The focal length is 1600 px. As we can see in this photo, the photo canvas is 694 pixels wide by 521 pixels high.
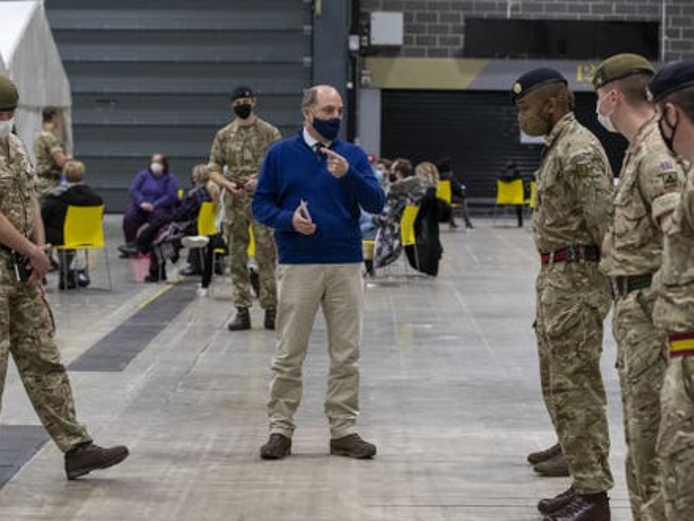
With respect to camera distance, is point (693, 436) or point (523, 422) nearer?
point (693, 436)

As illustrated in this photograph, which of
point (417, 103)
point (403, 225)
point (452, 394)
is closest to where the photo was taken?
point (452, 394)

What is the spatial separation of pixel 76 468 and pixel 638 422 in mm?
2887

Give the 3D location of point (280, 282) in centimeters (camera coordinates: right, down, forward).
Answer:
(-33, 11, 801)

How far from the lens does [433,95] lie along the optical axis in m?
34.8

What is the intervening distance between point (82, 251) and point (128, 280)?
1.76 m

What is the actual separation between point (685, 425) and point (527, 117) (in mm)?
2499

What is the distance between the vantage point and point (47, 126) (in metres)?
18.3

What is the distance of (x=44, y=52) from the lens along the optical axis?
2320 centimetres

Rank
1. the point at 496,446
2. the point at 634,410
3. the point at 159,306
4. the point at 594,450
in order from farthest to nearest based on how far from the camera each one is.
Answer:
the point at 159,306
the point at 496,446
the point at 594,450
the point at 634,410

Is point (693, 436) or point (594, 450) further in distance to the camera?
point (594, 450)

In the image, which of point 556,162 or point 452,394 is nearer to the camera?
point 556,162

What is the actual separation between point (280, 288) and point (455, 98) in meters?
27.1

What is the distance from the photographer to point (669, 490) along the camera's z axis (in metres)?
4.55

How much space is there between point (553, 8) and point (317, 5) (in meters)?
8.88

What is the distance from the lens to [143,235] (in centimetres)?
1802

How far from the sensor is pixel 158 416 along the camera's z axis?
9082mm

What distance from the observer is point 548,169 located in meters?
6.55

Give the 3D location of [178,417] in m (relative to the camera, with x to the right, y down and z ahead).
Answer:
(-0.96, 0.89, 9.05)

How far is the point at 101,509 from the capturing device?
6.76 metres

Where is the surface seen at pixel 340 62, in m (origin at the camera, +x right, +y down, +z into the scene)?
(-0.11, -3.35, 26.98)

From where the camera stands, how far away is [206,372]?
35.6 feet

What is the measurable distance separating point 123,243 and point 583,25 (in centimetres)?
1431
